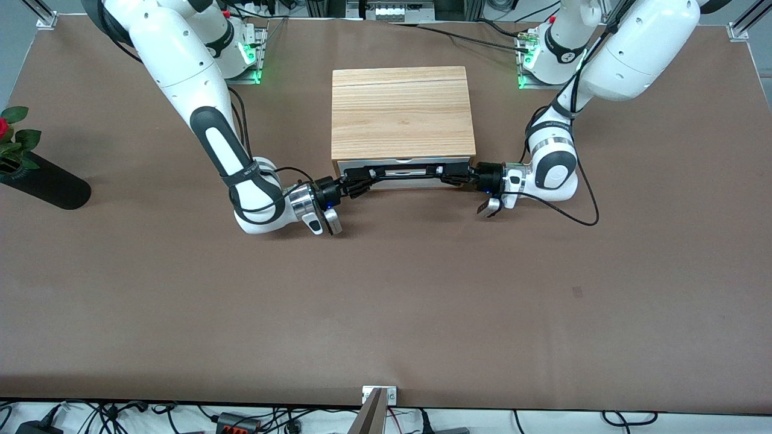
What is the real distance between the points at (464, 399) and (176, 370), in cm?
72.0
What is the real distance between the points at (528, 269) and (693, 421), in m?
0.52
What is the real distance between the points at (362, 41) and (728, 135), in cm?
117.8
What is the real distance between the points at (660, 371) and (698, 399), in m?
0.10
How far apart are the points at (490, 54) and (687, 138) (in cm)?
65.3
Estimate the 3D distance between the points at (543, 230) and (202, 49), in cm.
92.9
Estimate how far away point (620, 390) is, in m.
0.97
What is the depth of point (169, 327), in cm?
101.8
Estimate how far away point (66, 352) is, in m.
1.00
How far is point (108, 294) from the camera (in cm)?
104.7
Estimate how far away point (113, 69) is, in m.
1.28
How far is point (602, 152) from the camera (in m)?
1.18
